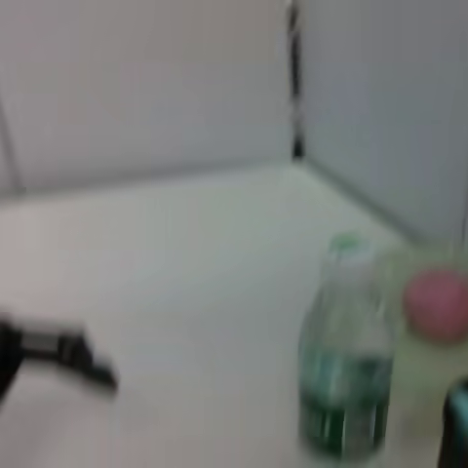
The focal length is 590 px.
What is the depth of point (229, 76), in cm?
85.7
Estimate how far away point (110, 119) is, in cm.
82.4
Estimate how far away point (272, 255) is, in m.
0.674
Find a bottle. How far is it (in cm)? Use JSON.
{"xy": [347, 333], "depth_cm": 34.2}
